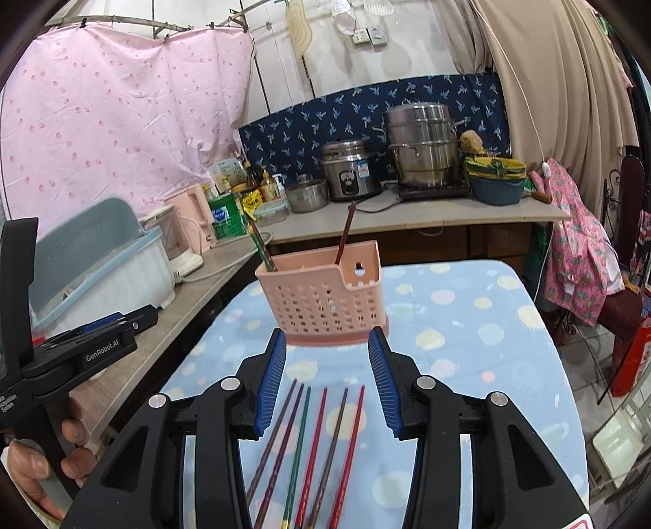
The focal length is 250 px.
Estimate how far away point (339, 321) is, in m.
0.384
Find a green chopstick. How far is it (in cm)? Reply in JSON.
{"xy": [299, 443], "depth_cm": 26.0}
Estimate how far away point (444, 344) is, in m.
0.344
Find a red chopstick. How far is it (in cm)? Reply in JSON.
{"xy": [342, 489], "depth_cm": 19.7}
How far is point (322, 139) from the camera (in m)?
1.176
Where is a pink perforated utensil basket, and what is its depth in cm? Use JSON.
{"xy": [322, 302], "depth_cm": 37.0}
